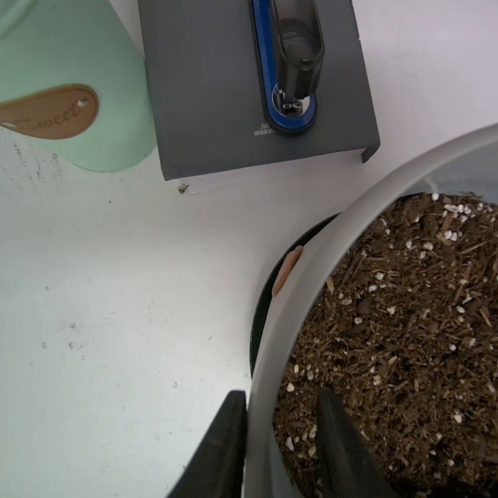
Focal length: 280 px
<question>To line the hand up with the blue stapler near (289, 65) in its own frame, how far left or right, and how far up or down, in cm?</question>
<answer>The in-plane displacement from the gripper axis to the blue stapler near (289, 65) amounts to 0.3 centimetres right and 10.3 centimetres up.</answer>
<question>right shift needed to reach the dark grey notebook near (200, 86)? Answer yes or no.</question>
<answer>no</answer>
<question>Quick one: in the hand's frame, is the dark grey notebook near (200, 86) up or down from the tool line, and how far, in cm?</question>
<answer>For the arm to point straight at the dark grey notebook near (200, 86), its up/down shift in the tool frame is 9.4 centimetres up.</answer>
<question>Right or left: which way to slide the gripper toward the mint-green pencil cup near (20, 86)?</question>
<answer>Relative to the end effector, the mint-green pencil cup near (20, 86) falls on the left.</answer>
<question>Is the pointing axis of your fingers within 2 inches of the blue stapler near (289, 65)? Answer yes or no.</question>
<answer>no</answer>
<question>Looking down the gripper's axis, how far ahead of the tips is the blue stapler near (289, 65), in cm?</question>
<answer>The gripper's remaining advance to be level with the blue stapler near (289, 65) is 13.3 centimetres.</answer>
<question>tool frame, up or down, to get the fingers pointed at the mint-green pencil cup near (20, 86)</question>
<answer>In the gripper's frame, the vertical direction toward the mint-green pencil cup near (20, 86) is up.</answer>
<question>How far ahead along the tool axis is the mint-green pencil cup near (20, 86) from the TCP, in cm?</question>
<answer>For the fingertips to be even with the mint-green pencil cup near (20, 86), the arm must advance 9.8 centimetres.</answer>
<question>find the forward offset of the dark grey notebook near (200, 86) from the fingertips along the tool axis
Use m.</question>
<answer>Only counting the approach direction, the dark grey notebook near (200, 86) is forward of the fingertip plane by 0.185 metres.</answer>
